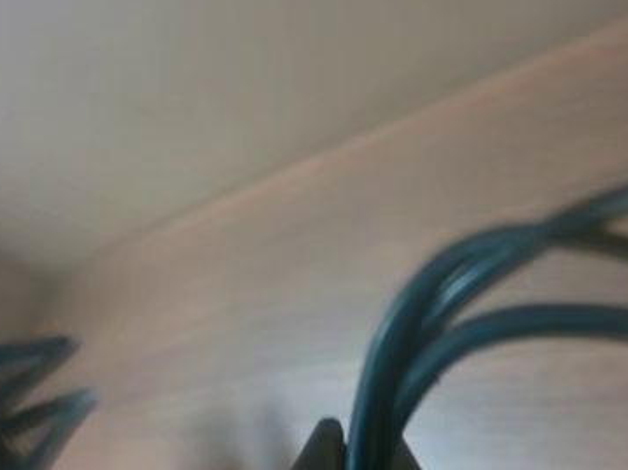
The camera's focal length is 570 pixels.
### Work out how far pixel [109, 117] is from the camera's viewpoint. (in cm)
61.6 cm.

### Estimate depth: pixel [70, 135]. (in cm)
65.5 cm.

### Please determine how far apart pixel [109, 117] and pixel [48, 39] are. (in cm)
9.7 cm.

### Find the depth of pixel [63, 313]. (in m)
0.836 m.

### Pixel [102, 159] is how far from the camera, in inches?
26.8 in.

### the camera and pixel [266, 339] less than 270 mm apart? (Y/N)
N.

